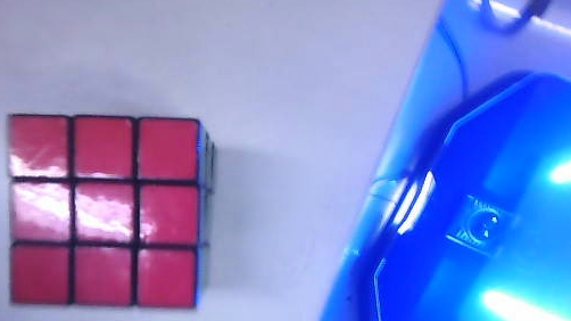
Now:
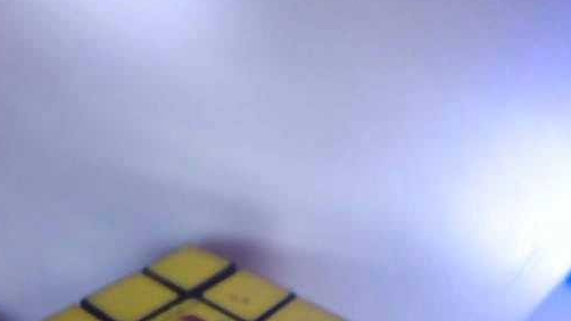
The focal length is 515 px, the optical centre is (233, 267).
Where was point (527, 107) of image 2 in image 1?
[283, 146]
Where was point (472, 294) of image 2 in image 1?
[284, 285]
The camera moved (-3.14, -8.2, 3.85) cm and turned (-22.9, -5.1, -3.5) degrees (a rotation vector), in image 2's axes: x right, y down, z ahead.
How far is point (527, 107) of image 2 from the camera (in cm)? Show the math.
In image 1: (283, 146)
Lens distortion: small
Without the rotation = (283, 146) rotated by (22.9, 5.1, 3.5) degrees = (362, -107)
Shift in y = -107 − 107 = -214 px
Pixels from centre = -107 − 267 = -374 px
Depth = (focal length × move down − pixels from centre × move ahead) ÷ shift = (515 × (-8.2) − (-374) × 3.85) ÷ (-214) = (-4223 − (-1439.9)) ÷ (-214) = -2783.1 ÷ (-214) = 13.0 cm
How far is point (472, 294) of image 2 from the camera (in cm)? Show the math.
In image 1: (284, 285)
Lens distortion: small
Without the rotation = (284, 285) rotated by (22.9, 5.1, 3.5) degrees = (342, 74)
Shift in y = 74 − 294 = -220 px
Pixels from centre = 74 − 267 = -193 px
Depth = (focal length × move down − pixels from centre × move ahead) ÷ shift = (515 × (-8.2) − (-193) × 3.85) ÷ (-220) = (-4223 − (-743.05)) ÷ (-220) = -3479.95 ÷ (-220) = 15.8 cm
